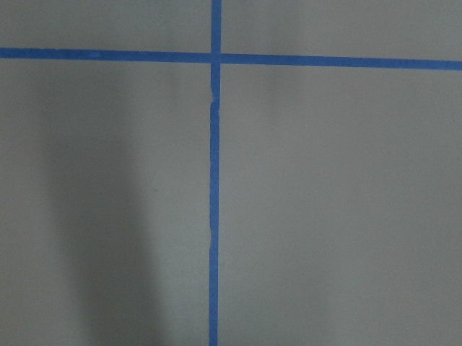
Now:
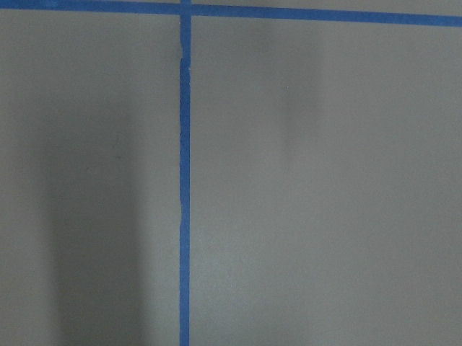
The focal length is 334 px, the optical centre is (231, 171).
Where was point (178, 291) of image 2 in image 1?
[208, 306]
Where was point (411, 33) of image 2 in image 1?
[415, 76]
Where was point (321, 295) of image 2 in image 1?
[333, 307]
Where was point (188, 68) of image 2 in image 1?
[218, 111]
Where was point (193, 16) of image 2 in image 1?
[222, 64]
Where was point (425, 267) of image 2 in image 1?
[424, 280]
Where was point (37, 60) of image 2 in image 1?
[82, 105]
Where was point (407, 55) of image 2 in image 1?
[411, 96]
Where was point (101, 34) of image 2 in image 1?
[140, 82]
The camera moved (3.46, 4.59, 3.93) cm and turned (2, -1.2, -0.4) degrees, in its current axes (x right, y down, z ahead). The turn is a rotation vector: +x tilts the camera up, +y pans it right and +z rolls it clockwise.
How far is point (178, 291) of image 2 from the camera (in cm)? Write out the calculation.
Same point in image 1: (208, 306)
Lens distortion: small
With the camera's turn undone = (208, 306) rotated by (-2, 1.2, 0.4) degrees = (214, 319)
Parallax in x = 214 - 178 = 36 px
Pixels from centre = 214 - 231 = -17 px
Depth = (focal length * move right - pixels from centre * move ahead) / parallax = (334 * 3.46 - (-17) * 3.93) / 36 = (1155.64 - (-66.81)) / 36 = 1222.45 / 36 = 34.0 cm
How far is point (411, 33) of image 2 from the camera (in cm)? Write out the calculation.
Same point in image 1: (415, 76)
Lens distortion: small
With the camera's turn undone = (415, 76) rotated by (-2, 1.2, 0.4) degrees = (423, 89)
Parallax in y = 89 - 33 = 56 px
Pixels from centre = 89 - 171 = -82 px
Depth = (focal length * move down - pixels from centre * move ahead) / parallax = (334 * 4.59 - (-82) * 3.93) / 56 = (1533.06 - (-322.26)) / 56 = 1855.32 / 56 = 33.1 cm
